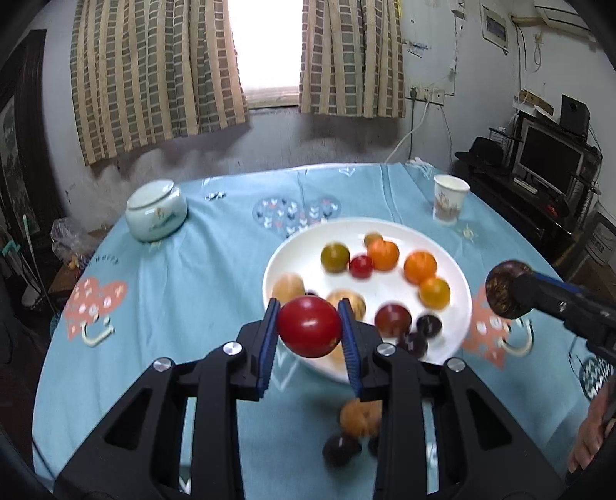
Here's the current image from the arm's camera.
Operator: Which is farther away in this picture, point (429, 157) or the white plate seen at (460, 285)? Answer in JSON.
Robot: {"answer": "point (429, 157)"}
Operator: how far is the lidded ceramic jar seen at (156, 212) from point (350, 247) in real life
Report lengths in mm. Answer in JSON.
Robot: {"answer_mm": 343}
Operator: Please report the distance between the lens and point (440, 302). Report lengths in mm. Answer in JSON.
Robot: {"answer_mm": 242}
Operator: From where the camera sits, does the lidded ceramic jar seen at (156, 212) lie nearer than point (220, 114)? Answer in JSON.
Robot: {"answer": true}
Operator: Tell me which of the paper cup seen at (449, 200) and the blue patterned cloth seen at (200, 277) sits nearer to the lens. Answer in JSON.
Robot: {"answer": "blue patterned cloth"}
Operator: Which is nearest the camera out of point (191, 248) and point (133, 189)? Answer in JSON.
Robot: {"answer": "point (191, 248)"}
